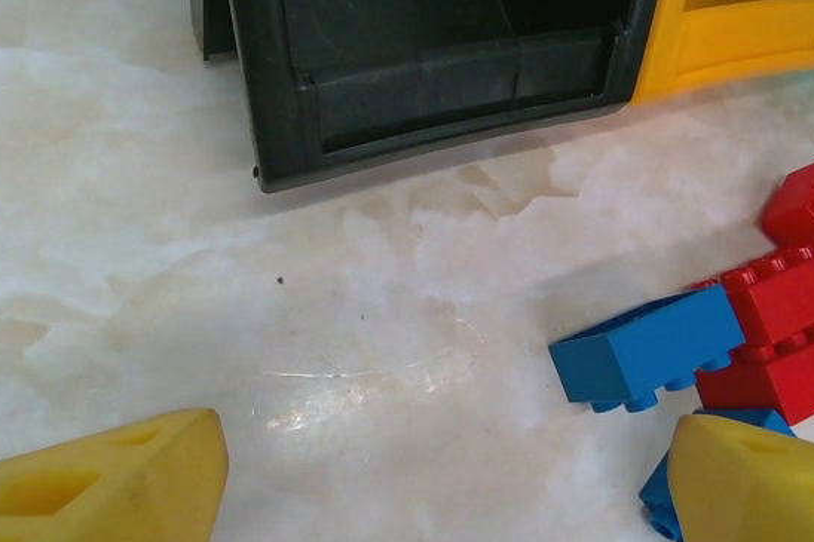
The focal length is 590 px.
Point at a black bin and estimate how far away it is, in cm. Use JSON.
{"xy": [404, 9], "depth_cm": 20.2}
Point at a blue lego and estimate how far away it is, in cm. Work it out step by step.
Pixel: (652, 346)
Edge pixels: (564, 391), (735, 318)
Size in the image = √((735 − 564)² + (391 − 318)²) = 186 px
Physical size ≈ 5.6 cm
Depth = focal length × physical size / size in the image = 590 × 5.6 / 186 = 17.8 cm
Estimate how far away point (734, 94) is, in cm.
25.8
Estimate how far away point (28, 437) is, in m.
0.133
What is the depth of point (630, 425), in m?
0.190
